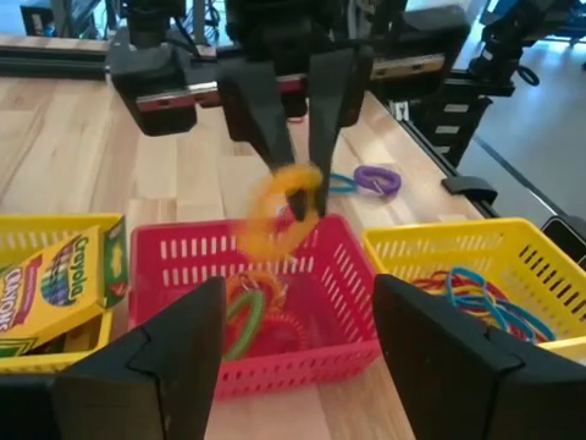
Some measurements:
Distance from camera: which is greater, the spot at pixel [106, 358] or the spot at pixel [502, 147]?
the spot at pixel [502, 147]
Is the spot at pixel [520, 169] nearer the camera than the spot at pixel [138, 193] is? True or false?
false
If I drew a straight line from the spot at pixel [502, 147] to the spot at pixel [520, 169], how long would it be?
25.8 cm
